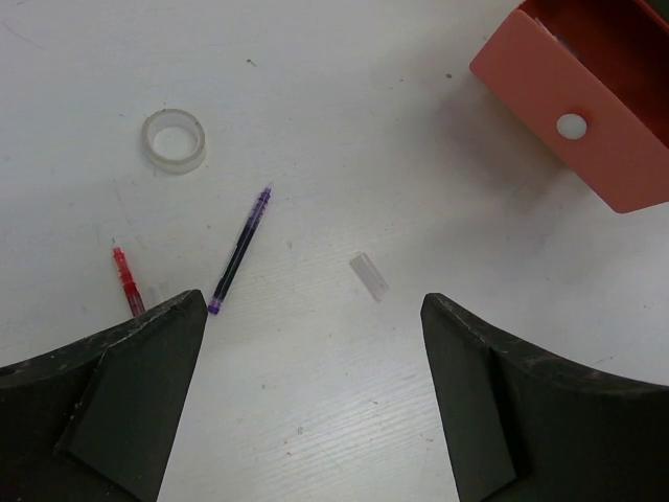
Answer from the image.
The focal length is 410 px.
- Given point [475, 139] and point [152, 228], return the one farther from the camera.
[A] point [475, 139] [B] point [152, 228]
- A
- What is the direct line distance between point [507, 51] and point [475, 139]?
[A] 29 mm [B] 75 mm [C] 46 mm [D] 121 mm
- D
- From the camera, how far is point [240, 201]?
[A] 609 mm [B] 119 mm [C] 353 mm [D] 205 mm
- C
- Can you estimate how far point [22, 295] is from point [152, 228]?
[A] 103 mm [B] 710 mm [C] 373 mm [D] 196 mm
- A
- From where this photo was taken, how far away is point [507, 51]?
[A] 305 mm [B] 637 mm
- A
- When you look at this photo, can you tell me which of the two, point [22, 295] or point [480, 98], is positioned farther away from the camera that took it?
[A] point [480, 98] [B] point [22, 295]
- A
